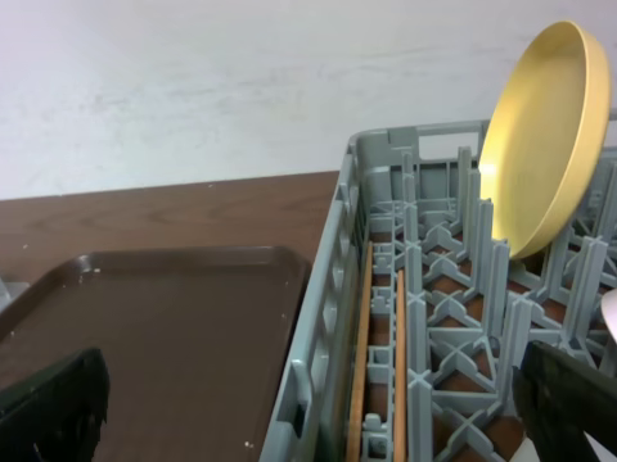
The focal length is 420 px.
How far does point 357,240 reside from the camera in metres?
0.37

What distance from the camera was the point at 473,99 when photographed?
0.53m

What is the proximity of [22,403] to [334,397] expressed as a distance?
7.15 inches

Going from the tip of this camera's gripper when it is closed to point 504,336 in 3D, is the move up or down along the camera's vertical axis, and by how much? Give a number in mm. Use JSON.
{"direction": "down", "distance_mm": 25}

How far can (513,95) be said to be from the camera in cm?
38.3

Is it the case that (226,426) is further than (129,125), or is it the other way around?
(129,125)

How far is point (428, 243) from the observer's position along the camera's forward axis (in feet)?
1.30

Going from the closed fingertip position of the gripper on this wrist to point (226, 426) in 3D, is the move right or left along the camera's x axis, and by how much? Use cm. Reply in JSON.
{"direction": "left", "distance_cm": 5.2}

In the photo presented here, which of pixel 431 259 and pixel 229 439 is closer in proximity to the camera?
pixel 229 439

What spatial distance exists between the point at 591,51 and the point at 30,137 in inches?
29.12

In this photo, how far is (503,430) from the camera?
9.38 inches

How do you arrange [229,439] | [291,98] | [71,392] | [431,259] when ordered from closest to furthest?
[71,392]
[229,439]
[431,259]
[291,98]

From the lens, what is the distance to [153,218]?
56.5 centimetres

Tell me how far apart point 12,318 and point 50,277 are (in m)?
0.06

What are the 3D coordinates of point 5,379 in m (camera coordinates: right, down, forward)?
(-0.251, 0.123, 0.341)

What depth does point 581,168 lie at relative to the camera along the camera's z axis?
0.24m

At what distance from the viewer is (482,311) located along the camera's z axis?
0.32 meters

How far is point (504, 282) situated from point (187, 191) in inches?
18.92

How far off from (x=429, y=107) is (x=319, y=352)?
1.406 feet

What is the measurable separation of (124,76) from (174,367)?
0.44 metres

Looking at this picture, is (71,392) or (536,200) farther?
(536,200)

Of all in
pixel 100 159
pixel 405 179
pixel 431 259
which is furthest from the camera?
pixel 100 159

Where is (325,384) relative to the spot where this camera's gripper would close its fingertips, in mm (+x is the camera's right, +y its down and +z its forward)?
(10, 44, 119)

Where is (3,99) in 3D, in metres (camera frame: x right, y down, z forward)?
(-0.467, -0.202, 0.628)

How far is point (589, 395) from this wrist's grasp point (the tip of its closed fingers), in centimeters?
5.5

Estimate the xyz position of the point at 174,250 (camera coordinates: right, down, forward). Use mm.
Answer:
(-150, 22, 466)

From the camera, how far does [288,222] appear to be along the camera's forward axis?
496mm
